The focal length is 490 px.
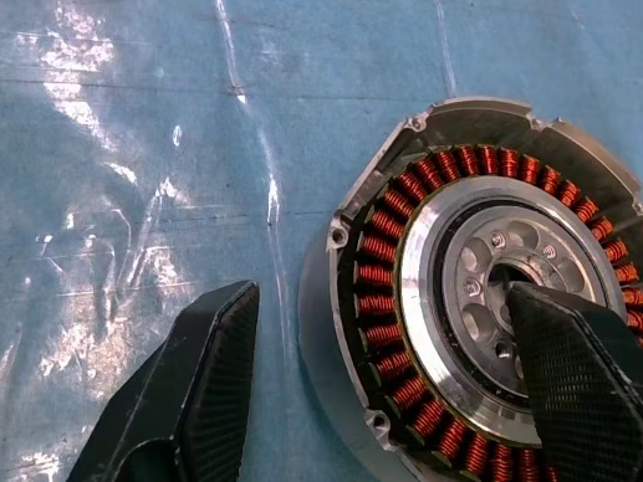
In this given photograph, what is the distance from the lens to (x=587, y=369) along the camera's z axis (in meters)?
0.07

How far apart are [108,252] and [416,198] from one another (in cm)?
6.9

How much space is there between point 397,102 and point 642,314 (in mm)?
90

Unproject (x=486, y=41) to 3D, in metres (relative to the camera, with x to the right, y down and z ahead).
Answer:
(0.061, -0.073, 0.181)

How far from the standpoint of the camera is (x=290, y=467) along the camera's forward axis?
0.347ft

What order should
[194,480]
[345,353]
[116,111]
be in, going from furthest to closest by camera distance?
[116,111]
[345,353]
[194,480]

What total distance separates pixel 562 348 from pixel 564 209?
0.169ft

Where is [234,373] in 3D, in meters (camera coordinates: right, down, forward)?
(-0.015, 0.023, 0.083)

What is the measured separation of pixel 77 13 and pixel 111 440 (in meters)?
0.11

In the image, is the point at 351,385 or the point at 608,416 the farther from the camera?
the point at 351,385

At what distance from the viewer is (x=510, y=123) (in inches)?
5.02

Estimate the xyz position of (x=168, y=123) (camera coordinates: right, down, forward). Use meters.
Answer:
(-0.038, -0.029, 0.124)

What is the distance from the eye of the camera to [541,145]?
130 mm

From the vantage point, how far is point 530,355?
0.09 metres

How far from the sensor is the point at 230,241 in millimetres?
119

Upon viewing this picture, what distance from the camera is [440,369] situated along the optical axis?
97 millimetres

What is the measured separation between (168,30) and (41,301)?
78 millimetres

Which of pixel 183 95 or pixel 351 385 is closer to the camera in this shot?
pixel 351 385

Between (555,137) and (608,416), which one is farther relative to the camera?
(555,137)

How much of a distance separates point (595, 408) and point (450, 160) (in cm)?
6.5

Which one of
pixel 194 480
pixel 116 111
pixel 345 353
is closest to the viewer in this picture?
pixel 194 480

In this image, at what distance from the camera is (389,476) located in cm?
9.6

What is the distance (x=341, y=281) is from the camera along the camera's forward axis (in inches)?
4.04
